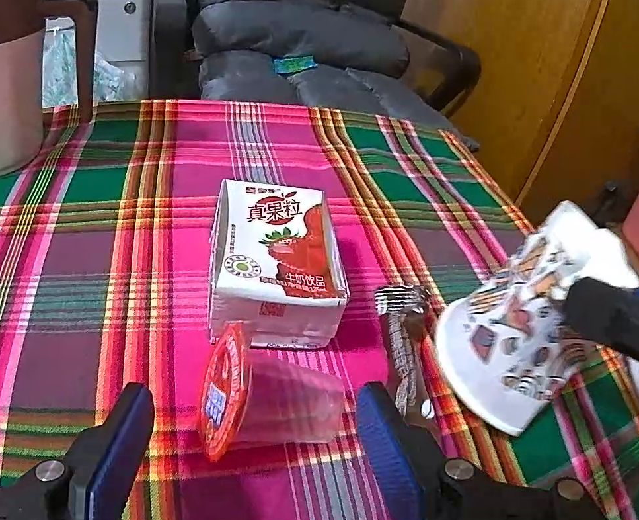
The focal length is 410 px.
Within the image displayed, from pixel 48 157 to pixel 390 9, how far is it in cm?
74.2

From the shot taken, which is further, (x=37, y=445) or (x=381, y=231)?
(x=381, y=231)

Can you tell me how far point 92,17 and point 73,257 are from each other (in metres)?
0.154

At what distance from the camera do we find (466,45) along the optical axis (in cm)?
69.6

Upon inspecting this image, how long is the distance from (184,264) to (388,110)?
474 mm

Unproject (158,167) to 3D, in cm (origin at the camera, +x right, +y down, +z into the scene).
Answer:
(-10.3, -6.2, 24.5)

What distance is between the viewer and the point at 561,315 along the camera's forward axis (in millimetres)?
125

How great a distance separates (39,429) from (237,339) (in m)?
0.084

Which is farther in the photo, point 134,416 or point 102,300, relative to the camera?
point 102,300

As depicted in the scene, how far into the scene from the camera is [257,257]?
6.21 inches

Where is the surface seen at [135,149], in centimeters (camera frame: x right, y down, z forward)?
(-12.6, -7.9, 25.7)

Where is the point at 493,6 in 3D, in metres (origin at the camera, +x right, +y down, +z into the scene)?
(0.339, -0.465, 0.596)

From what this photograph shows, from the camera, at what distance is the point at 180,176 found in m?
0.241

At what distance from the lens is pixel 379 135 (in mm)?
351

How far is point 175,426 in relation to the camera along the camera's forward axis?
0.131 m

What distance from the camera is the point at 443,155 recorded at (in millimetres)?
360

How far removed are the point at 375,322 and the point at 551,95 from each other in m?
0.522

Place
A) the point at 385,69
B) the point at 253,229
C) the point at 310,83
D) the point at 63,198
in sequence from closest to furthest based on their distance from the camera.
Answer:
the point at 253,229, the point at 63,198, the point at 310,83, the point at 385,69

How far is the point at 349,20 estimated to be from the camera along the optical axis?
690mm

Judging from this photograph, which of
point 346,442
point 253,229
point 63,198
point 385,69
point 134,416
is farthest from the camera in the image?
point 385,69

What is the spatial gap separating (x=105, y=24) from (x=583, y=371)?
0.826 meters

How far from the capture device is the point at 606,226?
2.040 feet

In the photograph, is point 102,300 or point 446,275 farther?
point 446,275
